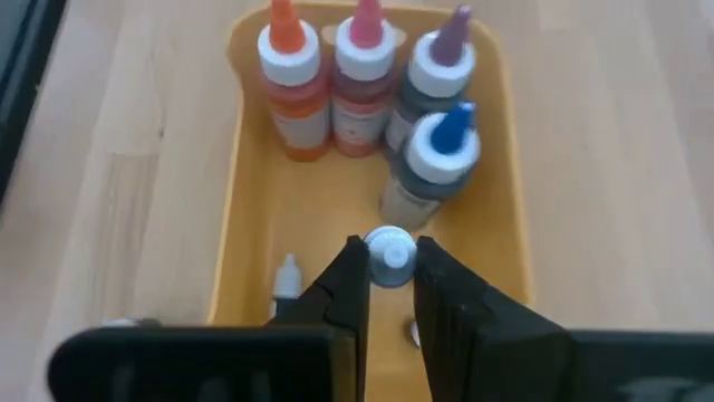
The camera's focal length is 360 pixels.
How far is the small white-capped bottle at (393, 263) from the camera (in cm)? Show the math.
Real size ≈ 1.7 cm
Endpoints: (388, 226), (397, 287)
Size in pixels = √((397 − 388)² + (287 − 226)²) = 62 px
Distance from the camera = focal length × real size / size in pixels = 360 × 1.7 / 62 = 9.9 cm
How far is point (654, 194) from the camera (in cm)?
25.5
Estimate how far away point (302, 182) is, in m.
0.24
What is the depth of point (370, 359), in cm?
21.0
